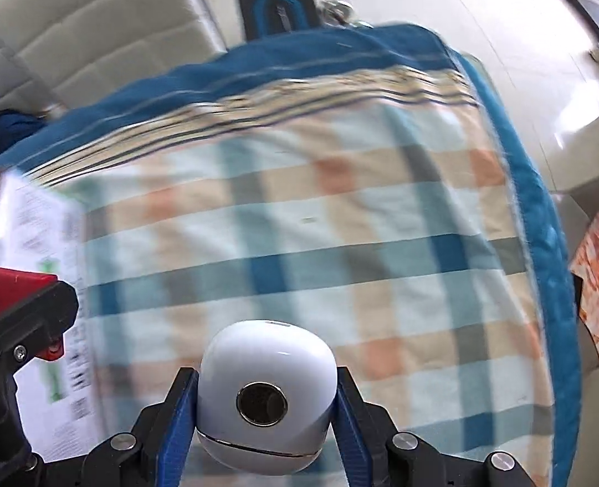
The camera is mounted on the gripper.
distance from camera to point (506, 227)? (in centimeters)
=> 24.0 cm
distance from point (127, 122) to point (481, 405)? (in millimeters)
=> 394 mm
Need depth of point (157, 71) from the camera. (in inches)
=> 25.2 in
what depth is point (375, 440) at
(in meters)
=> 0.073 m
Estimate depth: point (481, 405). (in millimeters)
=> 219 mm
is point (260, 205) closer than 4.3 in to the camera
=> no
